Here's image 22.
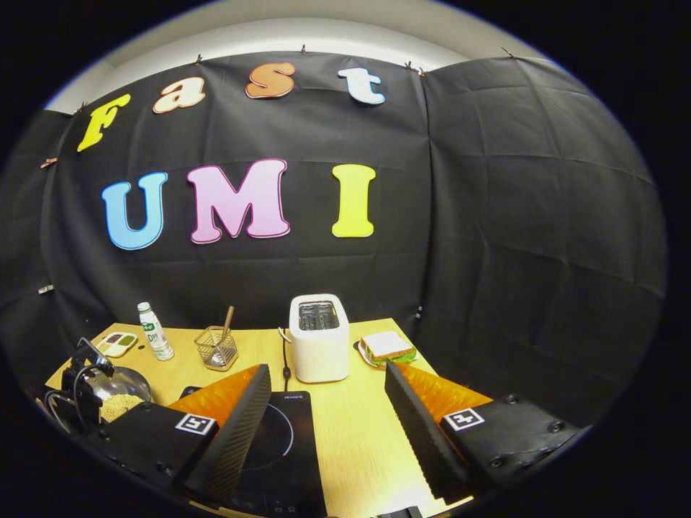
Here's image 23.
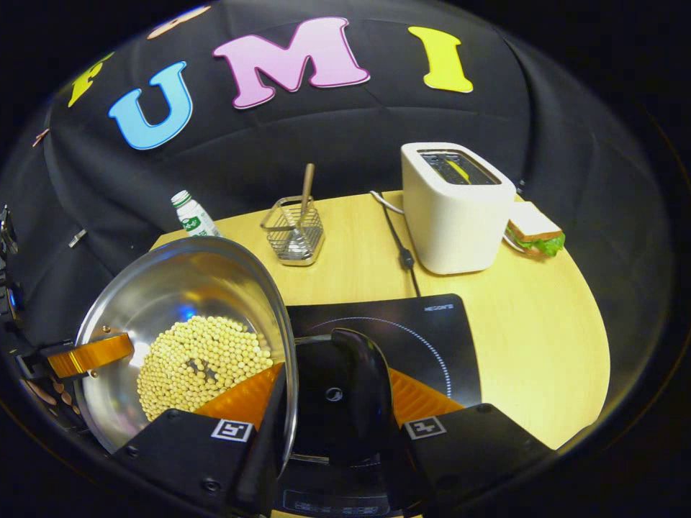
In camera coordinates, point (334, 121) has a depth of 54 centimeters.
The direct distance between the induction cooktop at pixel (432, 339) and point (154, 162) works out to 90 centimeters.
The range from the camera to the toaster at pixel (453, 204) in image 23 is 24 centimeters.
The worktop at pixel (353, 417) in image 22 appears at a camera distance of 35 centimeters.
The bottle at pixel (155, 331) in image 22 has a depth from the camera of 45 centimeters.
